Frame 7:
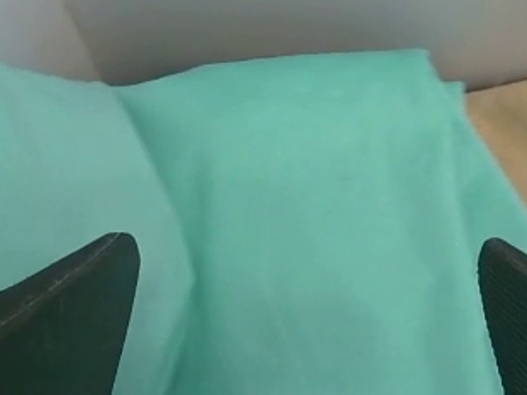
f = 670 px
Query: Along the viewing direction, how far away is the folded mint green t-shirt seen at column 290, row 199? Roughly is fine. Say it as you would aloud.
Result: twenty-four centimetres
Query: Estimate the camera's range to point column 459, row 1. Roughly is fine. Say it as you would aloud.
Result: twenty-eight centimetres
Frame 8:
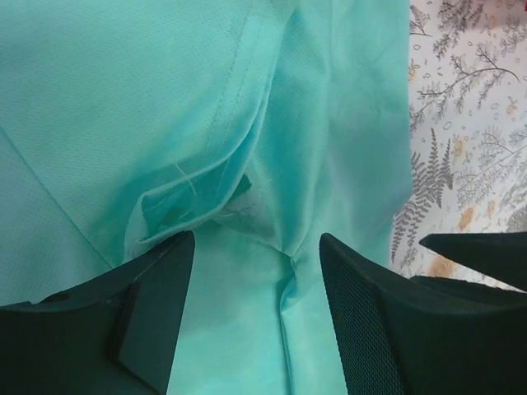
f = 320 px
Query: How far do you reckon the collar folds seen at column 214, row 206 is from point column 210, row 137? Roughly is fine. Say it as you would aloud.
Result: three centimetres
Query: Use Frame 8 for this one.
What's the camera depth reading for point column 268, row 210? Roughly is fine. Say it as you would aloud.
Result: sixteen centimetres
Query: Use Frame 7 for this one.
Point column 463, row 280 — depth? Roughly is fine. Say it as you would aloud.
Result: twenty-three centimetres
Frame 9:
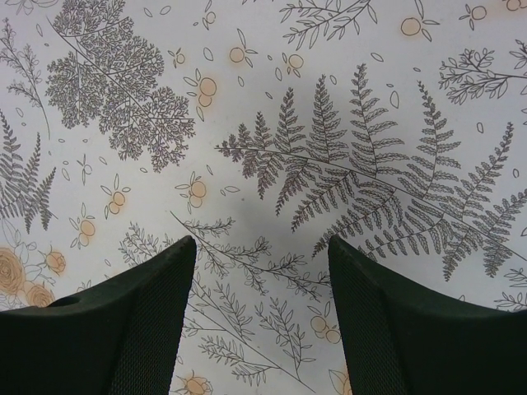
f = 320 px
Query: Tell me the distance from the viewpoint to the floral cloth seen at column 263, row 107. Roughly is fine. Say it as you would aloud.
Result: eighteen centimetres
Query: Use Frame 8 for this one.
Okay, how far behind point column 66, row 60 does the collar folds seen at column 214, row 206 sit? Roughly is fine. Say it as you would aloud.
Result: three centimetres
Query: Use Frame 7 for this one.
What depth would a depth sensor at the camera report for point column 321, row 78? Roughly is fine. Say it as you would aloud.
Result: twenty-six centimetres
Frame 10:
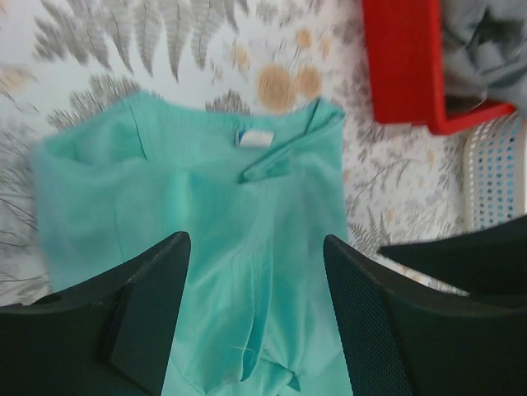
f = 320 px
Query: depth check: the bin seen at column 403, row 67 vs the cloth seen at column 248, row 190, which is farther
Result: the bin
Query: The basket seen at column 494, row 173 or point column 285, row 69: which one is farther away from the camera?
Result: the basket seen at column 494, row 173
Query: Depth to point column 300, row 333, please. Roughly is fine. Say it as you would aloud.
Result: twenty-seven centimetres
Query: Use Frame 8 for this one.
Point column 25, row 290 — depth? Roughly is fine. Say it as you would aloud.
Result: thirteen centimetres
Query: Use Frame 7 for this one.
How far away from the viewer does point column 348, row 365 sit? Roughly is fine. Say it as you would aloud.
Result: twenty-three centimetres
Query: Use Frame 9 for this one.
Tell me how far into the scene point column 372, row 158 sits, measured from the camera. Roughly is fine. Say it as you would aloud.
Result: sixteen centimetres
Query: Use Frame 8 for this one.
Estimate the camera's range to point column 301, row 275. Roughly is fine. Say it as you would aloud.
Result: nineteen centimetres
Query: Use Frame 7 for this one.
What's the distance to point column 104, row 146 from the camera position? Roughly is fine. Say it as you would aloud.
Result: twenty-three centimetres
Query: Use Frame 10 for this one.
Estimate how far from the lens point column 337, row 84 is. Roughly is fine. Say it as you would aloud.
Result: thirty-two centimetres
